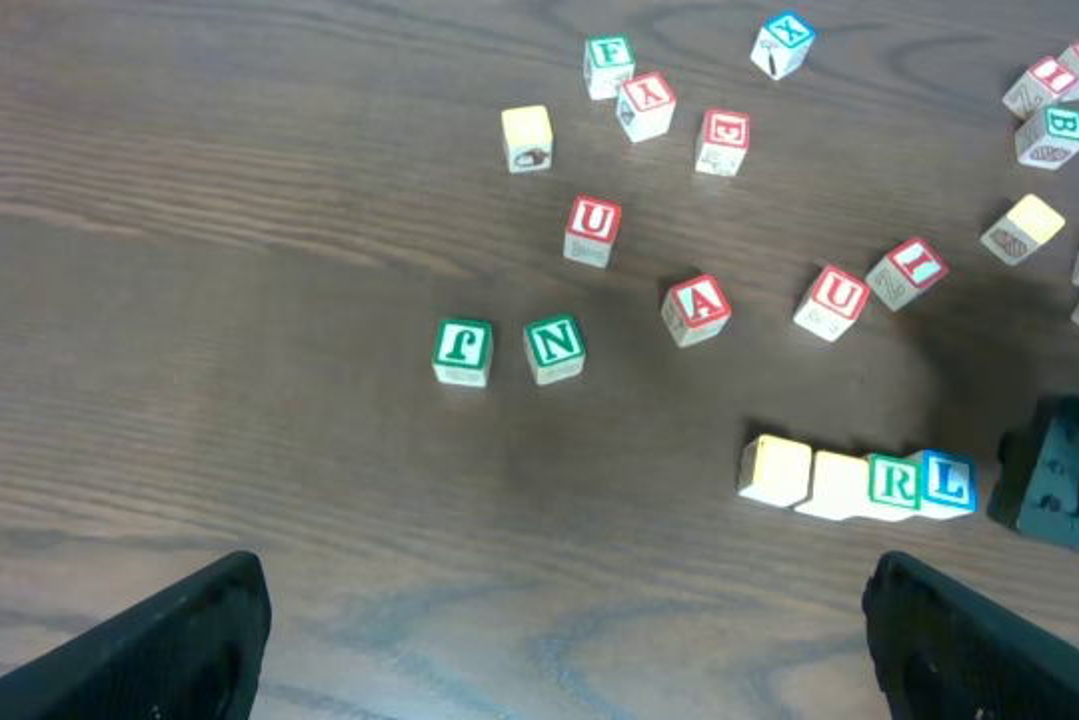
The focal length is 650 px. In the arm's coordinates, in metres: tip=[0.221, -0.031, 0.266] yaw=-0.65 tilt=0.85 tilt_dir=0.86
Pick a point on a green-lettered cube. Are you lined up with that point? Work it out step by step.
Green-lettered cube: at (462, 353)
Going straight down, the gripper lands at: (524, 619)
Offset right in the picture ≈ -0.039 m
Offset up in the picture ≈ 0.141 m
Picture right, in the arm's axes = (cos(yaw), sin(yaw)) = (cos(-0.65), sin(-0.65)) = (0.796, -0.605)
Picture up, in the arm's axes = (-sin(yaw), cos(yaw)) = (0.605, 0.796)
Move = offset right × picture right + offset up × picture up = -0.039 × (0.796, -0.605) + 0.141 × (0.605, 0.796) = (0.054, 0.136) m
New position = tip + move = (0.221, -0.031) + (0.054, 0.136) = (0.275, 0.105) m
Distance to move = √(0.054² + 0.136²) = 0.146 m
Lined up (within 0.02 m)? 0.146 ≥ 0.02, so no
